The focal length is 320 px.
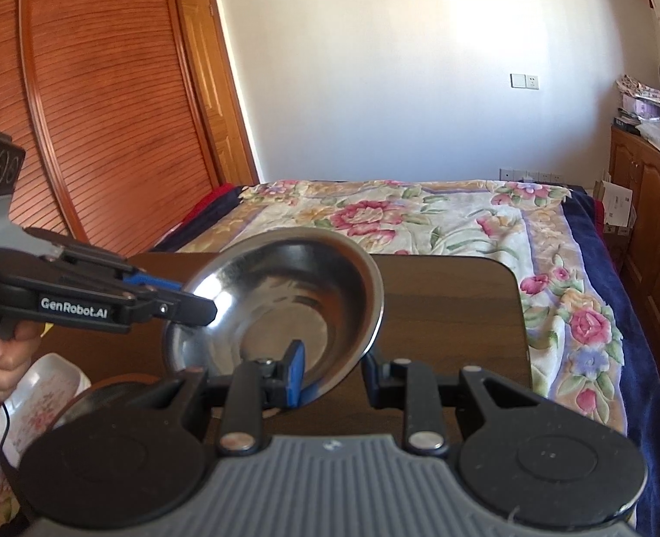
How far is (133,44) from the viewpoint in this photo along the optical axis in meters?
0.84

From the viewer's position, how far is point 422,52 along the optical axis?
60.58 inches

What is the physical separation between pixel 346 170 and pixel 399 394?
222.7cm

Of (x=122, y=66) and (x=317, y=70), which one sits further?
(x=317, y=70)

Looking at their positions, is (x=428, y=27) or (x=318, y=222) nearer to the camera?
(x=318, y=222)

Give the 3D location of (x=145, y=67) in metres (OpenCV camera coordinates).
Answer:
(-0.729, -0.794, 0.930)

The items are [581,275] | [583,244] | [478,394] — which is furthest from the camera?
[583,244]

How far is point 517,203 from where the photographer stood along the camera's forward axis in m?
1.00

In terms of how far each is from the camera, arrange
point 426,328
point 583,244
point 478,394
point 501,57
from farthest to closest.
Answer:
point 501,57 > point 583,244 > point 426,328 > point 478,394

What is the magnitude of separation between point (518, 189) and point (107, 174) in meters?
1.53

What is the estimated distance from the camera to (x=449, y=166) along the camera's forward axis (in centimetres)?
187.6

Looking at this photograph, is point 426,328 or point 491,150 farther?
point 491,150

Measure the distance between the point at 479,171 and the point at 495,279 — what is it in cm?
178.3

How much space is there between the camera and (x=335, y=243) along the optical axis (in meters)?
0.19

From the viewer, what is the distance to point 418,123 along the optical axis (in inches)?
71.24

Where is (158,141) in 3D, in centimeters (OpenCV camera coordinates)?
(-68.3, -50.8, 108.3)

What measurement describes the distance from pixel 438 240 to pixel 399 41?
56.28 inches

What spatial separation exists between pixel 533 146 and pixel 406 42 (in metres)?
0.98

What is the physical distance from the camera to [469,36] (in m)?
1.36

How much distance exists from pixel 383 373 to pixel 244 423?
51 mm

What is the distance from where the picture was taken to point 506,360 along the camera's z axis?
9.10 inches

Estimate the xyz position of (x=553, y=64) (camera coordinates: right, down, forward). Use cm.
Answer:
(127.4, -117.7, 122.6)

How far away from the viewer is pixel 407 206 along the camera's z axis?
3.795 ft
